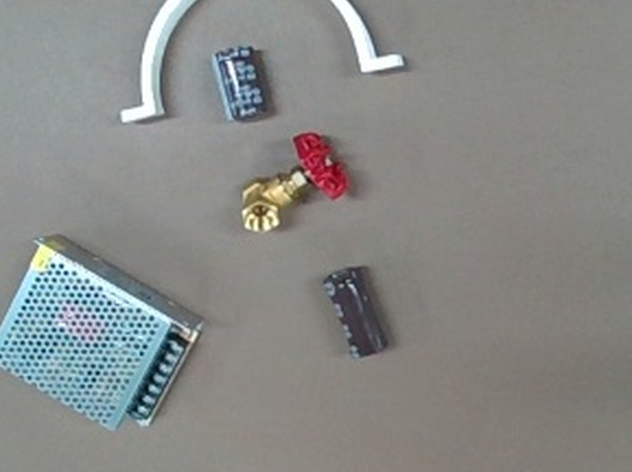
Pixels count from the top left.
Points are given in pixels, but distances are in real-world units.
The spot at (539,73) and the spot at (92,33) are 32cm apart.
The spot at (270,409) is at a depth of 64cm.
The estimated depth of the spot at (92,33) from the camera is 63cm.
The distance separating the spot at (416,66) and the spot at (270,409) is roughly 28cm.
Taking depth into account, the spot at (506,88) and the spot at (224,156) are 21cm apart.
The z-distance from the camera to the spot at (224,156) is 63cm.
